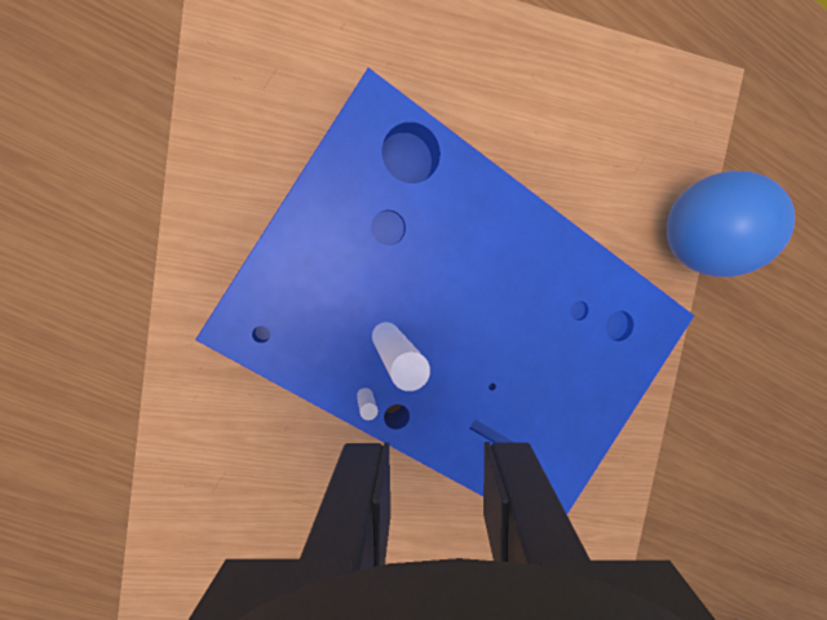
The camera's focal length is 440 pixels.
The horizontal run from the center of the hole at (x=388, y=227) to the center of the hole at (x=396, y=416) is 9.5 cm.
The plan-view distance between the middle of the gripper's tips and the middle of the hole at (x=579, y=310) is 10.7 cm.
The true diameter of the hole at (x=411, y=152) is 2.8 cm.
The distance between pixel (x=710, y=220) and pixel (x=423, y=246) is 14.5 cm.
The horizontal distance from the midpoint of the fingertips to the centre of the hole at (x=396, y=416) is 1.6 cm.
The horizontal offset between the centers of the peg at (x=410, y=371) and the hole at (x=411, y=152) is 8.9 cm.
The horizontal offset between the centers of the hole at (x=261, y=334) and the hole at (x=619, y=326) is 18.7 cm.
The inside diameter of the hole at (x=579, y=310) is 1.1 cm.
